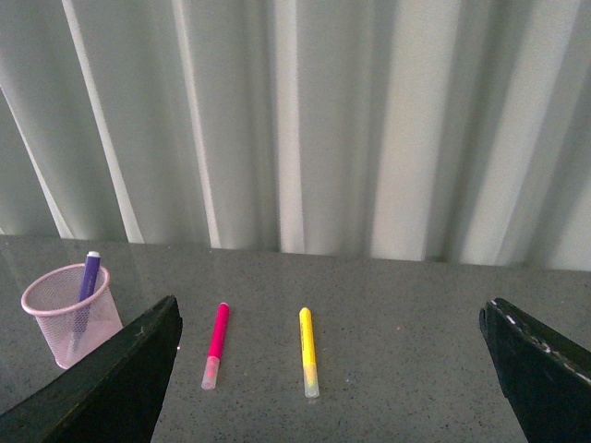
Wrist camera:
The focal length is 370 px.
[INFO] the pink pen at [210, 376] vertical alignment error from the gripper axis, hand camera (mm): 293 down
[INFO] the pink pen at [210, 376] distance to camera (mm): 424
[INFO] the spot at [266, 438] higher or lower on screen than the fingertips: lower
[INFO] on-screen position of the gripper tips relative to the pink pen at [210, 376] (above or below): above
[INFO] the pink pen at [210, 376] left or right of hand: left
